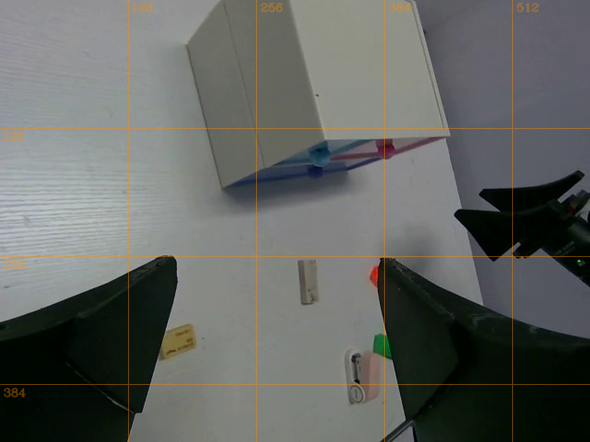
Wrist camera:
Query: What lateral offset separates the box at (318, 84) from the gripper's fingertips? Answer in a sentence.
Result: The left-right offset of the box at (318, 84) with respect to the end effector is 0.029 m right.
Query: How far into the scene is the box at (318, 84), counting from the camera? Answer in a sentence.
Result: The distance from the camera to the box at (318, 84) is 0.292 m.
